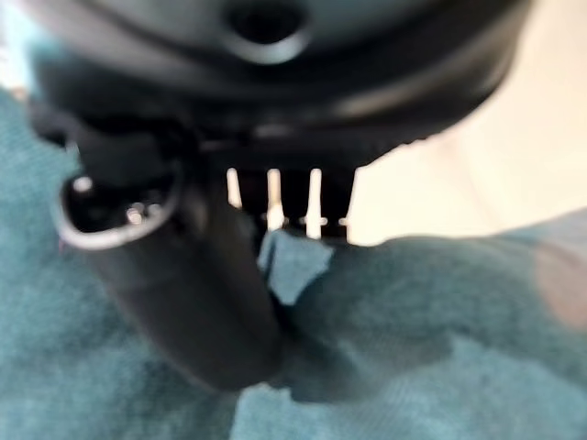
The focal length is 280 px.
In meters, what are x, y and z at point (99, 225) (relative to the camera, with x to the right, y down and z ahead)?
(-0.046, -0.001, 0.066)

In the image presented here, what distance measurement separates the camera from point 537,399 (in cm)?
7.9

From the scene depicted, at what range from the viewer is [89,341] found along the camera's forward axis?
8.4 centimetres

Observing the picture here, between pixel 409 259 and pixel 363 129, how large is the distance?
0.056 m

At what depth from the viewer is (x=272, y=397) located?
0.322 ft

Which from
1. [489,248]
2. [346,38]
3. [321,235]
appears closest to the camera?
[346,38]

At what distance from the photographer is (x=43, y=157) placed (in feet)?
0.247

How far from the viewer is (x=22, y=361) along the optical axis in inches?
3.06

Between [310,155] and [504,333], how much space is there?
7.9 cm

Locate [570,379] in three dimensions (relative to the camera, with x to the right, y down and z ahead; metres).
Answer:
(0.078, 0.042, 0.076)

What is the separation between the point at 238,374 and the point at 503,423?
83mm

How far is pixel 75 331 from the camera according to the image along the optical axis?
83 millimetres

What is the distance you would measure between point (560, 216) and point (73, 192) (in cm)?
17.8

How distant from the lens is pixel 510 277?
0.087 m

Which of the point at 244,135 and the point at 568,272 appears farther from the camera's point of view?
the point at 568,272

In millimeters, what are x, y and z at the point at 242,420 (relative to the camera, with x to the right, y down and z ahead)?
(-18, 69, 100)

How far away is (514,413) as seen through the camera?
0.082m

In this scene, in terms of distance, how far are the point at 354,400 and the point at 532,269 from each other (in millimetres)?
71

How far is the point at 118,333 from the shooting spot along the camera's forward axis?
0.280 ft

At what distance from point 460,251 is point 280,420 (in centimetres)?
8.5

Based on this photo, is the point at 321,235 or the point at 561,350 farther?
the point at 321,235

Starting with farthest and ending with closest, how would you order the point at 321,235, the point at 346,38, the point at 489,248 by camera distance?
the point at 321,235
the point at 489,248
the point at 346,38

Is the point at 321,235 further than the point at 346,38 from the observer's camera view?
Yes
